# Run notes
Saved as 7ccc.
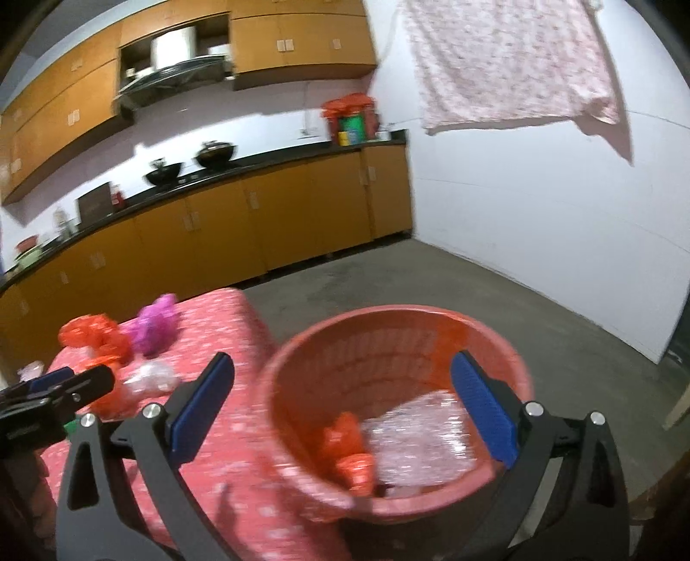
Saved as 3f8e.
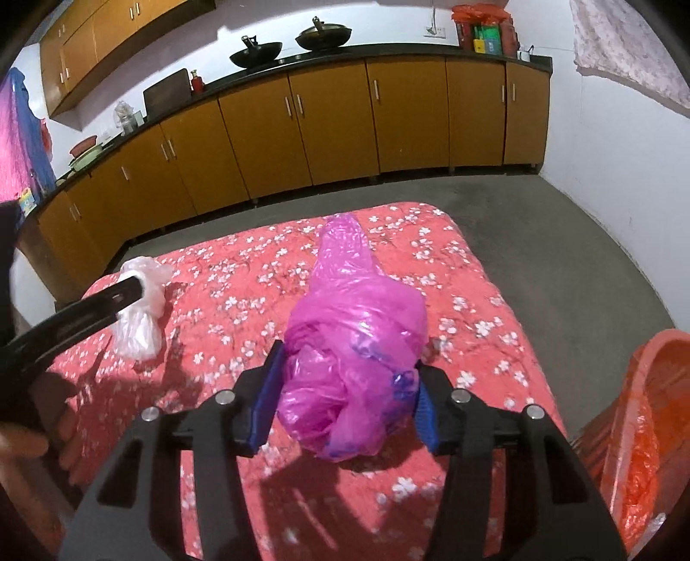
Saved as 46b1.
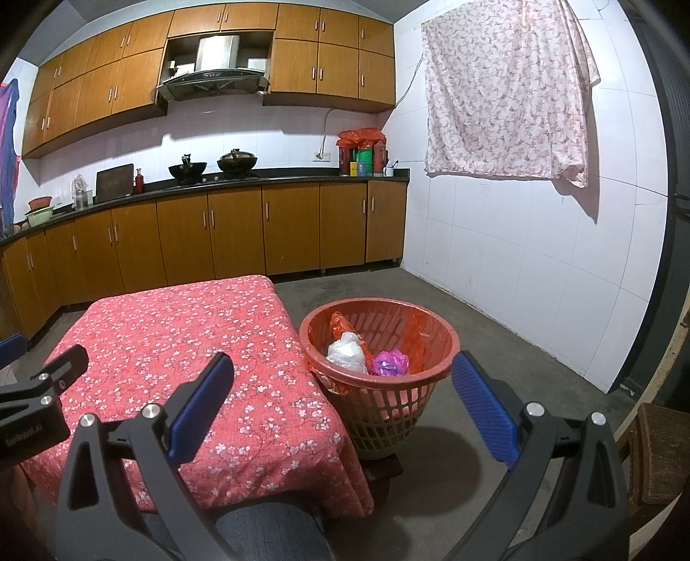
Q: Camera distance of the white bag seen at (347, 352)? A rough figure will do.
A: 40 cm.
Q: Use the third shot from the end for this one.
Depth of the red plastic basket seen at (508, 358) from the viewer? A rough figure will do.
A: 23 cm.
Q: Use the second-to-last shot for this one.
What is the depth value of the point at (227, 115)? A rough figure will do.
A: 108 cm.
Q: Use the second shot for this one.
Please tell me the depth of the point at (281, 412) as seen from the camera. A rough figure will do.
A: 9 cm.
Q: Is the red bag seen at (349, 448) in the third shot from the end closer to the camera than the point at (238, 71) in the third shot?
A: Yes.
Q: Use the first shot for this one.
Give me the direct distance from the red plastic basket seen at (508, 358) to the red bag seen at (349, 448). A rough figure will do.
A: 21 cm.
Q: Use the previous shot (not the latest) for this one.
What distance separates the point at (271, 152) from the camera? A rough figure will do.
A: 126 cm.
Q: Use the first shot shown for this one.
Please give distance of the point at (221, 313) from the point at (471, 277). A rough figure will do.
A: 134 cm.
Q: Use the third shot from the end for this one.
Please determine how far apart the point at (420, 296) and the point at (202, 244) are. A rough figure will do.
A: 131 cm.
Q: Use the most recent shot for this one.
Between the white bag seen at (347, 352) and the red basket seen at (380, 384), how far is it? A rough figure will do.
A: 8 cm.
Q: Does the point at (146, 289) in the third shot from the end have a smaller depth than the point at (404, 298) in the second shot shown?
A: No.
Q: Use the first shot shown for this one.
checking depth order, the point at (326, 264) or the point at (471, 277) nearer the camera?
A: The point at (471, 277).
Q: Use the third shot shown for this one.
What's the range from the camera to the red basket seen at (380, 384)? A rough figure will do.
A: 33 cm.
